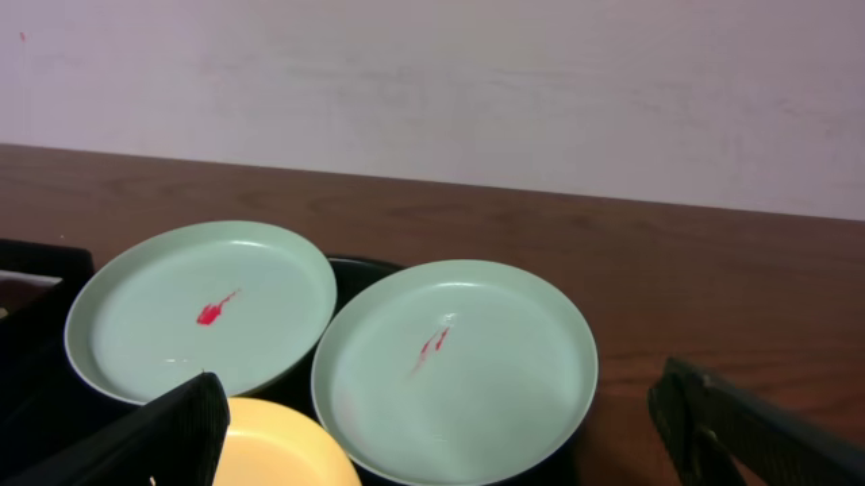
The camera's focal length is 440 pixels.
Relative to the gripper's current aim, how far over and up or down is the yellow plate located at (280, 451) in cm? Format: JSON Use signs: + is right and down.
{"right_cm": -8.6, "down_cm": 14.4}
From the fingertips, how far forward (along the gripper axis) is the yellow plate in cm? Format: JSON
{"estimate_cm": 10.6}
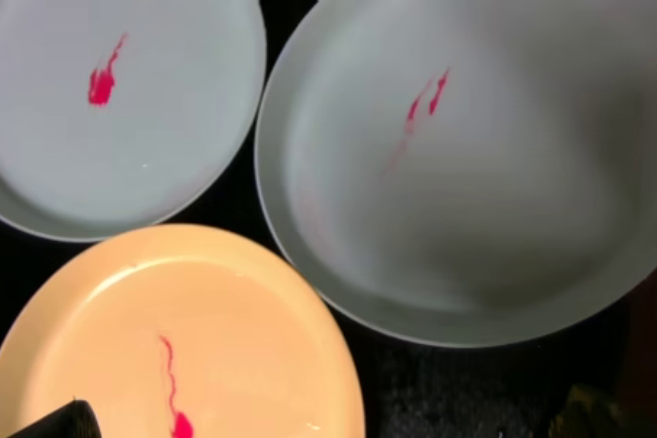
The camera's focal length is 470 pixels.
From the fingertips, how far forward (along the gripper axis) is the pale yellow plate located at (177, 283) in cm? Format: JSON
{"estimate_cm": 13.7}
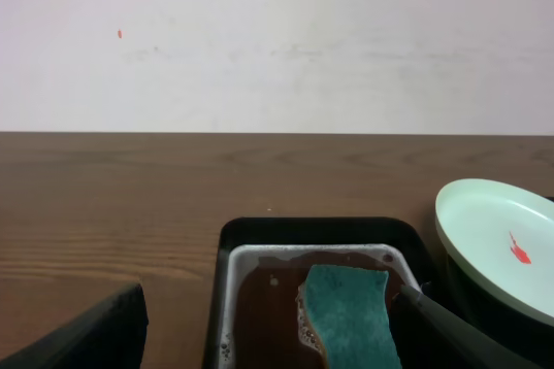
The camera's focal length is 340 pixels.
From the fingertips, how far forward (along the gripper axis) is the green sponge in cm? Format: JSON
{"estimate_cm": 13.4}
